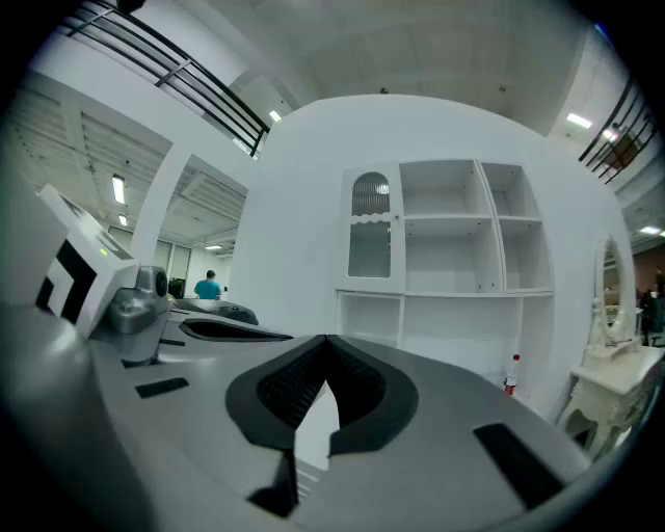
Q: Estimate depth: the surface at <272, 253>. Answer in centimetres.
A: Approximately 124.3 centimetres.
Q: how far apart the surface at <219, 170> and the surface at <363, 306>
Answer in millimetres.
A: Looks like 1819 millimetres.
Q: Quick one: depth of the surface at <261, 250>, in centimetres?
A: The camera is 131.2 centimetres from the surface at <261, 250>.
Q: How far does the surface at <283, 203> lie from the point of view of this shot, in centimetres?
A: Roughly 131.7 centimetres.
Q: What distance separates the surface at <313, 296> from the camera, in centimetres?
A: 100.4 centimetres, roughly.
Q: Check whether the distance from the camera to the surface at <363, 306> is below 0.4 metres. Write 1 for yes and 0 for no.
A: 0
